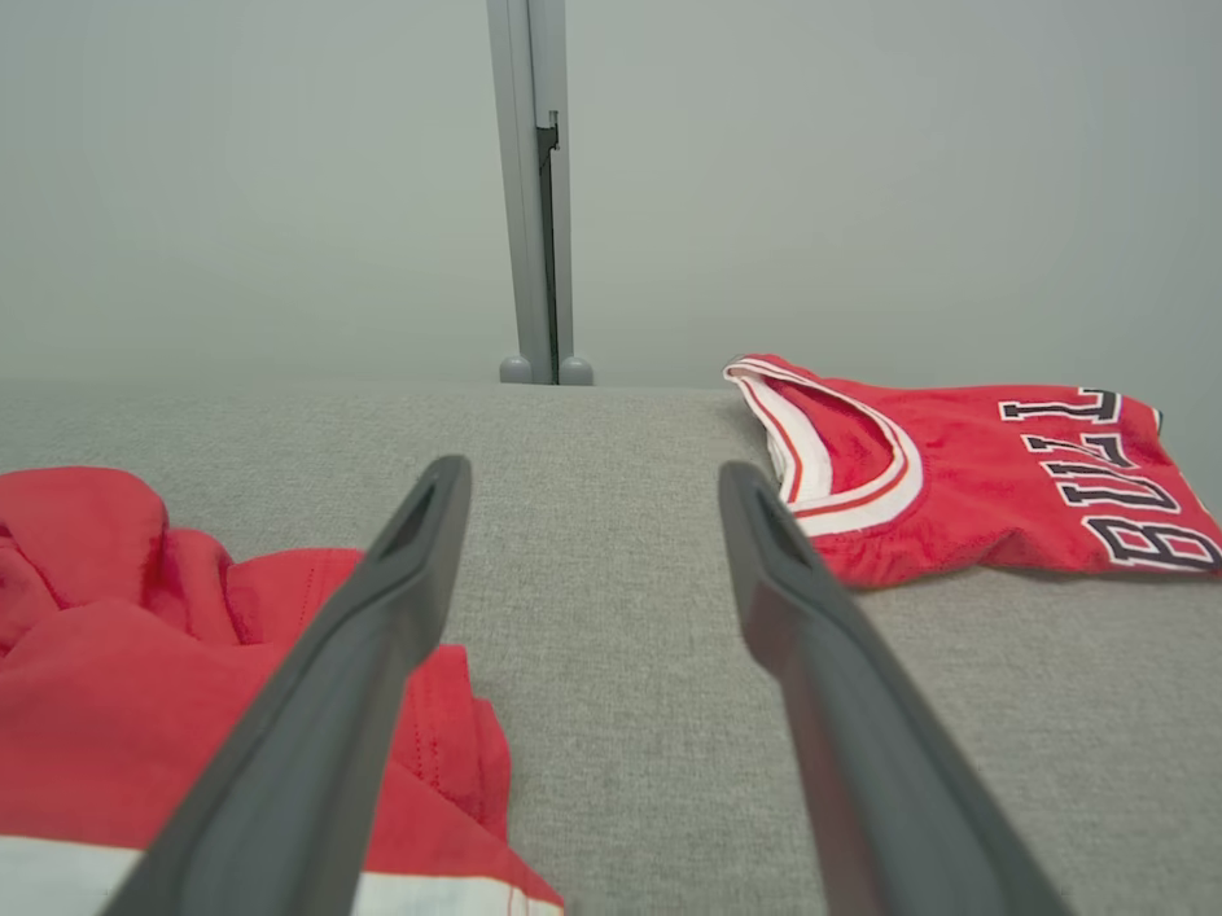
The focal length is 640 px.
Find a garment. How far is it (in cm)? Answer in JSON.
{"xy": [942, 480], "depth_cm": 30.4}
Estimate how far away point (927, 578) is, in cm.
27.7
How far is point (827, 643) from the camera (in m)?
0.075
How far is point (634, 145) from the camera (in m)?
0.605
